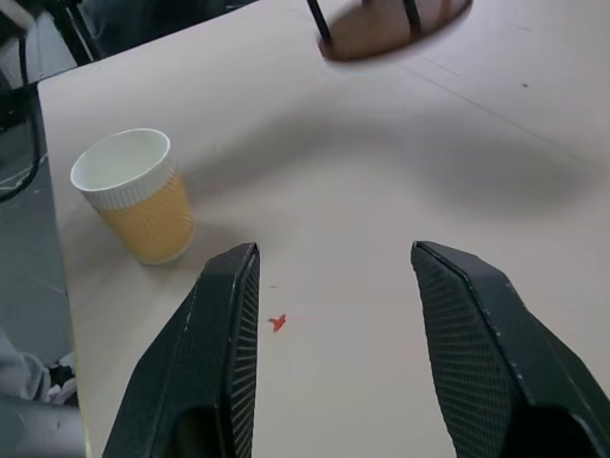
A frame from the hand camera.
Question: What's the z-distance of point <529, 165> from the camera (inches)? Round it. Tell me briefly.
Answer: Roughly 14 inches from the viewpoint.

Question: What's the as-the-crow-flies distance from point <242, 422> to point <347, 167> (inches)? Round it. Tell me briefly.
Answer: approx 14 inches

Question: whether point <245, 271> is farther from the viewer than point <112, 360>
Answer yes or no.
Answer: no

